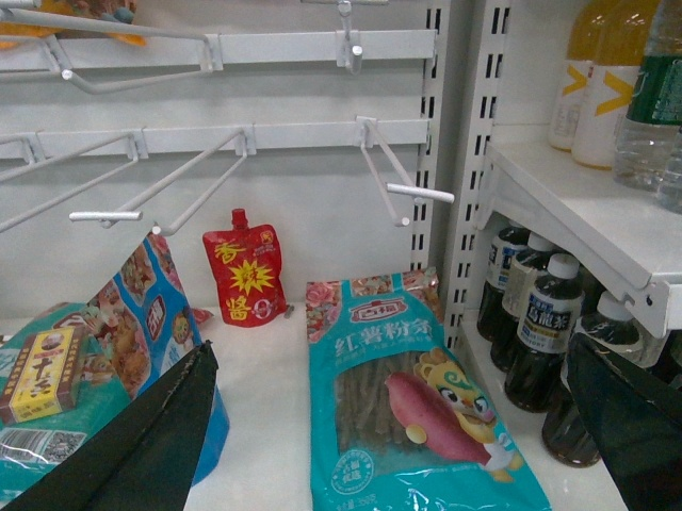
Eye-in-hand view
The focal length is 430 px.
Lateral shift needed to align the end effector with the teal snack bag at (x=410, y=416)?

52 millimeters right

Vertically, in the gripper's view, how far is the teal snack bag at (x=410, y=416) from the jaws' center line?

267 millimeters down

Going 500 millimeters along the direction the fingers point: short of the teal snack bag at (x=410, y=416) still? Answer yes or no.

no

